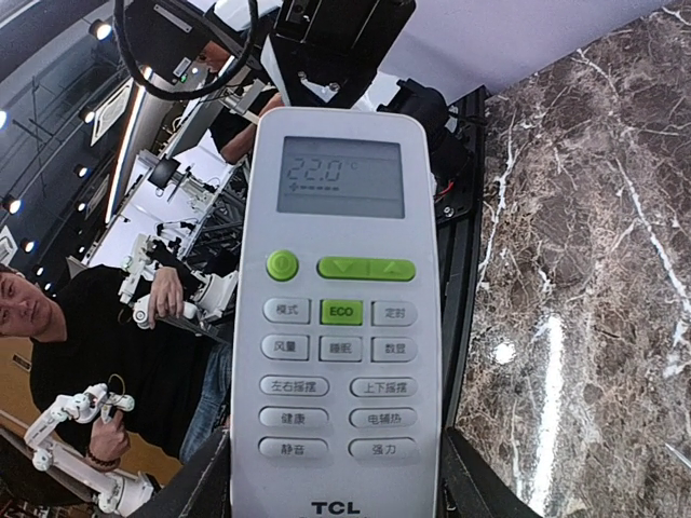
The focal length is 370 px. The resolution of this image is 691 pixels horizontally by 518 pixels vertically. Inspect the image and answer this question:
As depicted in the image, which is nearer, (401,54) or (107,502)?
(401,54)

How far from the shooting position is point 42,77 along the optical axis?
113.59 inches

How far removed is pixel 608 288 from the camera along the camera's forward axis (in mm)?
251

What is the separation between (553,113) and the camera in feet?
1.34

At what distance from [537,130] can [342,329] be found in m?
0.46

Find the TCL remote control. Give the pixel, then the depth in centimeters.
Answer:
(340, 323), 9.4 centimeters

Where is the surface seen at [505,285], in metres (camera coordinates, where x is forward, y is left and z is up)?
(0.348, -0.173, -0.026)

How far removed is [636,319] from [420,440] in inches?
9.78

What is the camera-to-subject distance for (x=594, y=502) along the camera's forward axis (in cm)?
17.2

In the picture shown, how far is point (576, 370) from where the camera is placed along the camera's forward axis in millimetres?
242

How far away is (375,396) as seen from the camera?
0.09m

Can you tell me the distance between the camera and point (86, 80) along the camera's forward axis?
3.59 m

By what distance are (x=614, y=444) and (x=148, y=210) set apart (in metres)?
4.04

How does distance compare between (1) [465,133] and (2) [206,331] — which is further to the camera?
(2) [206,331]

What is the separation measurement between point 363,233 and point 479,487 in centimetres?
7.1

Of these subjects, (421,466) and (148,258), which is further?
(148,258)

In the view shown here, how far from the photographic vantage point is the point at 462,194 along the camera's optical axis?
0.47 metres

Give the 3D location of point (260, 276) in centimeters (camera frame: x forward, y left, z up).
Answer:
(9.7, 2.0, -0.4)
